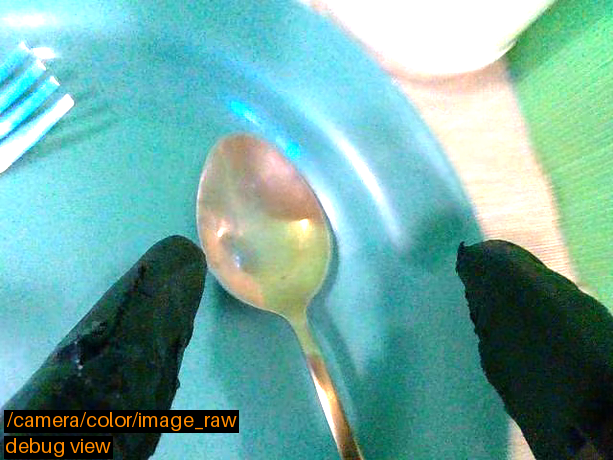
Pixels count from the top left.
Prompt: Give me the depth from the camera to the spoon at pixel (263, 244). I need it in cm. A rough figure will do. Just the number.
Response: 11

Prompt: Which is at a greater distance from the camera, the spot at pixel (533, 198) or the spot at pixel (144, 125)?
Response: spot at pixel (533, 198)

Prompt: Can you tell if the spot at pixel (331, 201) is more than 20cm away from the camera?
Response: no

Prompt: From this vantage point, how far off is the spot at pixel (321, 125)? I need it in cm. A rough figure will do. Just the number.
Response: 12

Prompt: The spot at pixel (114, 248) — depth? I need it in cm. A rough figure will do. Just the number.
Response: 10

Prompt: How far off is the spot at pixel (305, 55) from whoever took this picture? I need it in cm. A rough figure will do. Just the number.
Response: 12

